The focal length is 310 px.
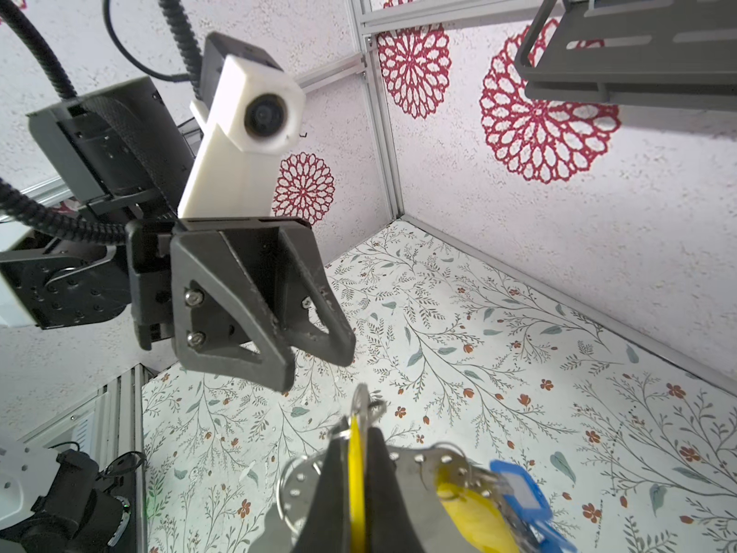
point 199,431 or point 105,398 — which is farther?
point 105,398

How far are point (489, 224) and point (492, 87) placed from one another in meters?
0.243

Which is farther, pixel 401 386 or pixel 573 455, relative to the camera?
pixel 401 386

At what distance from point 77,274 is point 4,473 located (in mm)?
302

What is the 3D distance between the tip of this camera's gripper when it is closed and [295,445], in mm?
439

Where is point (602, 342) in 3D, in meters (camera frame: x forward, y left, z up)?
(0.479, -0.351, -0.093)

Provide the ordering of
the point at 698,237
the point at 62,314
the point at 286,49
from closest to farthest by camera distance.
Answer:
1. the point at 62,314
2. the point at 698,237
3. the point at 286,49

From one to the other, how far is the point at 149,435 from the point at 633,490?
71.2 centimetres

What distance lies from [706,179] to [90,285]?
58.9cm

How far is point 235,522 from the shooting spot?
42.0cm

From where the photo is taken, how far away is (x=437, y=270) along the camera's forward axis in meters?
0.671

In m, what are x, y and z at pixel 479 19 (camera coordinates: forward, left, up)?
(0.457, -0.165, 0.359)

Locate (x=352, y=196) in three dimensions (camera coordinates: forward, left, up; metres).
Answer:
(0.808, 0.044, 0.198)

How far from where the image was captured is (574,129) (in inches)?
17.01

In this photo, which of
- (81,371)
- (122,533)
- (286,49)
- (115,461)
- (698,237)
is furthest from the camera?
(81,371)

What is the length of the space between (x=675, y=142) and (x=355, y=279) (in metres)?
0.541

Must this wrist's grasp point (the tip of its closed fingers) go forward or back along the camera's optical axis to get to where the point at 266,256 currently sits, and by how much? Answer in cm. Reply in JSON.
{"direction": "forward", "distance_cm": 8.0}

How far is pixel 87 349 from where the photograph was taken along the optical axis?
0.613 meters

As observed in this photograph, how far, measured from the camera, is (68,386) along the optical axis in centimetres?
62.1

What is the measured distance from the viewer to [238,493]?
0.445 m

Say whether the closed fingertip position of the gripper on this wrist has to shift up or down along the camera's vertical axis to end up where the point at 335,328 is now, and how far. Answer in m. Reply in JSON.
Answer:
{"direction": "up", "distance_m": 0.026}

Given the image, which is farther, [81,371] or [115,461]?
[81,371]

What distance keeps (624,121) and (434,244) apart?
0.399m

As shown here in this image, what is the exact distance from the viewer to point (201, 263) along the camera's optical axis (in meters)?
0.131

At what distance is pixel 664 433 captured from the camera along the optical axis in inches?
15.16

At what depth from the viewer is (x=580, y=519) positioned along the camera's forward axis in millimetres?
348

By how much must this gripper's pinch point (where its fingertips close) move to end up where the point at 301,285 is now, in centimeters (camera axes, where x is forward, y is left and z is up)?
(8.4, 3.6, 4.4)
